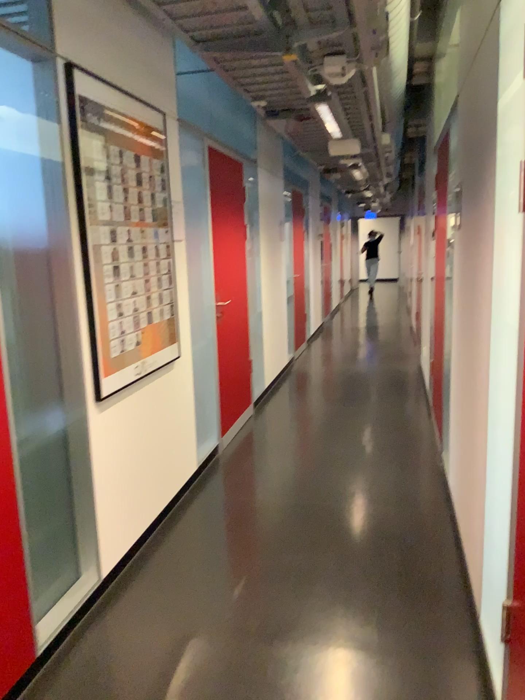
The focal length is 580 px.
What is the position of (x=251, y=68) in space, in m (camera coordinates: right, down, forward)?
(-0.05, -1.36, 2.88)

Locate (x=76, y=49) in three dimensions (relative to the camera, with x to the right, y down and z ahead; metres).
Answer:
(-0.71, -1.12, 2.22)

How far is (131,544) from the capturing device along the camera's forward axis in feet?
9.10

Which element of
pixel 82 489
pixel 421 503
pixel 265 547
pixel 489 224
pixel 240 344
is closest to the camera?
pixel 489 224

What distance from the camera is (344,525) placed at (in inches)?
118

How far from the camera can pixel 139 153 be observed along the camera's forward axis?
2691mm

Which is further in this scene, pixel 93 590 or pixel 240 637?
pixel 93 590

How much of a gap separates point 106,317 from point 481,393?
1.50 meters

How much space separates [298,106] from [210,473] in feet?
8.13

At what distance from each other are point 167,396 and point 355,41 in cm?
199

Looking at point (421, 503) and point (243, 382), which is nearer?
point (421, 503)

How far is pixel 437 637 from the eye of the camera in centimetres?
213

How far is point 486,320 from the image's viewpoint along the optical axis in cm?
207

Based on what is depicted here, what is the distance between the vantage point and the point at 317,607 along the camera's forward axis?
2.32 meters

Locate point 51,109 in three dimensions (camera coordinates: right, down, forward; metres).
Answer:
(-0.77, -0.85, 2.12)

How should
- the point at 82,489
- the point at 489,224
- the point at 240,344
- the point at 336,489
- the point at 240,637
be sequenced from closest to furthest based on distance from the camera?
the point at 489,224
the point at 240,637
the point at 82,489
the point at 336,489
the point at 240,344

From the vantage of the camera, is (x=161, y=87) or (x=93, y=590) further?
(x=161, y=87)

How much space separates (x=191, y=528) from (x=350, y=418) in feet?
6.90

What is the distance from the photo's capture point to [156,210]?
2.87 m

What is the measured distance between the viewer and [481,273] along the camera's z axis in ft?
6.94

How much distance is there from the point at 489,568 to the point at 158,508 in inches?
67.2

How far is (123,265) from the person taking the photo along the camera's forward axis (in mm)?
2547

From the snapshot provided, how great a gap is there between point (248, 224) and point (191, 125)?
1.38m
